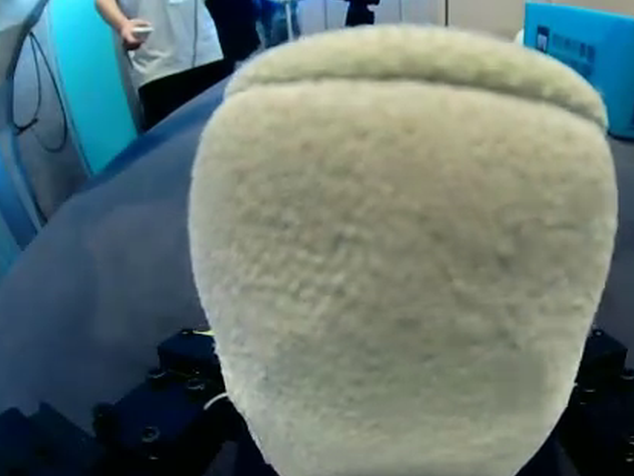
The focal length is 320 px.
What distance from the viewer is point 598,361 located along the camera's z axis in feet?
0.169

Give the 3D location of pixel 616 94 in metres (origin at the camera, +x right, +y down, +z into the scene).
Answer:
(0.316, -0.151, 0.208)

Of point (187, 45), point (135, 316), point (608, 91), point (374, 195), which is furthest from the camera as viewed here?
point (187, 45)

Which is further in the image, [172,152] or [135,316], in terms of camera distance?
[172,152]

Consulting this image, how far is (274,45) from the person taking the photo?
71.28 inches

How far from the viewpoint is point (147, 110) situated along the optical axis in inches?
39.65

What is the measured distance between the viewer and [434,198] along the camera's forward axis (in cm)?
3.9

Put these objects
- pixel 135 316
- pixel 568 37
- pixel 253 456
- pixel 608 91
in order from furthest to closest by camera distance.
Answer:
pixel 568 37, pixel 608 91, pixel 135 316, pixel 253 456

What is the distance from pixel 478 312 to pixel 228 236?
0.040 m

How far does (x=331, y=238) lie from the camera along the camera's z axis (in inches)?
1.75

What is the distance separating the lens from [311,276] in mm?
47

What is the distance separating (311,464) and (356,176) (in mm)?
58

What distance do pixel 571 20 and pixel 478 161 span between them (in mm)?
475

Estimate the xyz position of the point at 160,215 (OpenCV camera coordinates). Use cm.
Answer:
(-13.4, -1.5, 24.9)

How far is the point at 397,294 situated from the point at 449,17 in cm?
199.9

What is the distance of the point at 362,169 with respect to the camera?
4.1 centimetres

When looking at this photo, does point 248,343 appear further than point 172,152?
No

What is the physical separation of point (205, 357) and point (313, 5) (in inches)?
84.69

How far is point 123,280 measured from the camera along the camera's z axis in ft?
0.641

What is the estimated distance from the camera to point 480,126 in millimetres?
37

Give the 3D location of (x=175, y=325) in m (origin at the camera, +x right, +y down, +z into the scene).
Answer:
(-0.080, 0.049, 0.162)

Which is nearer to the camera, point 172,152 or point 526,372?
point 526,372
